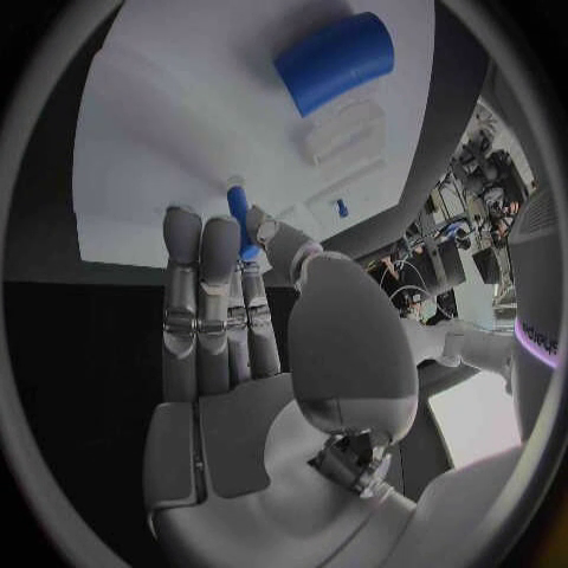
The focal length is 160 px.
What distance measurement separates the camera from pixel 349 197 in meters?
0.20

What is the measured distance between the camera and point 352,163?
14.2cm

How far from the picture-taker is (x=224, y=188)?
133mm

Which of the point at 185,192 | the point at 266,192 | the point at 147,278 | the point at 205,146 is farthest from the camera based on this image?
the point at 147,278

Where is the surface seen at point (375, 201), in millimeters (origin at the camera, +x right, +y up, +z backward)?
(166, 112, -231)

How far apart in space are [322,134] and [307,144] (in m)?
0.01

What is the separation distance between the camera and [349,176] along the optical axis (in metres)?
0.16

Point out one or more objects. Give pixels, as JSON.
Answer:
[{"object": "small blue peg", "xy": [240, 219]}]

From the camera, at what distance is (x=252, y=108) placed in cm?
7.8

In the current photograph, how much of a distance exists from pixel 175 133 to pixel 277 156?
82 millimetres

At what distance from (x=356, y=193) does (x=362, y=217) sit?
96 mm

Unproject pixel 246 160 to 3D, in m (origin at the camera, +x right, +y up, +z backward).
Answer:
(-0.027, 0.081, -0.114)

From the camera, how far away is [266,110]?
3.22 inches

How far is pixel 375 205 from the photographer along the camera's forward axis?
0.798 ft

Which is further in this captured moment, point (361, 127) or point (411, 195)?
point (411, 195)

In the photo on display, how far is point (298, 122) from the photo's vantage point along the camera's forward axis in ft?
0.31

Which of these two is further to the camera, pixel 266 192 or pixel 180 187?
pixel 266 192
